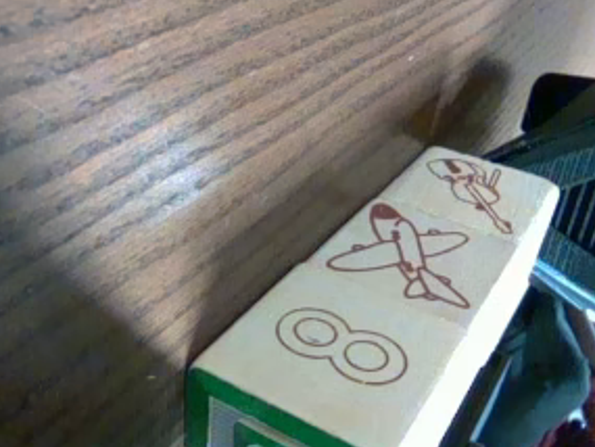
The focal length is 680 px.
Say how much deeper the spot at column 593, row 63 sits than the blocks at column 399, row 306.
30.3cm
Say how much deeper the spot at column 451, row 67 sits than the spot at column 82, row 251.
9.5cm
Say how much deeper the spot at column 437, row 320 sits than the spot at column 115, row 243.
3.8cm
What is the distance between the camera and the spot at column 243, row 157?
8.5cm
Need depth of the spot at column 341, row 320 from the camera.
10.2cm
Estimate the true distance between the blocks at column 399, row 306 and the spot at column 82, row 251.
5.8cm
